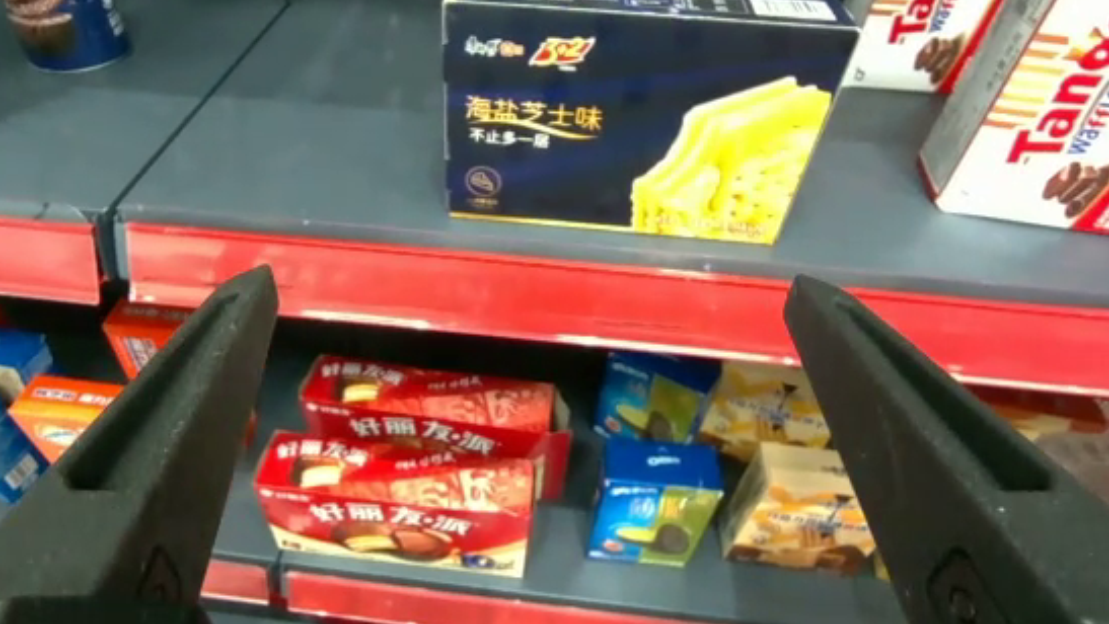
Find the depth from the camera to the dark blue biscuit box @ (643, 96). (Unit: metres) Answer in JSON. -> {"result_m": 0.240}
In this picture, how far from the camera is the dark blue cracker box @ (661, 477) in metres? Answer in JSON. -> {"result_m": 0.469}
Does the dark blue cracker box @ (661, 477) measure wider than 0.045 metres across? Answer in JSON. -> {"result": true}
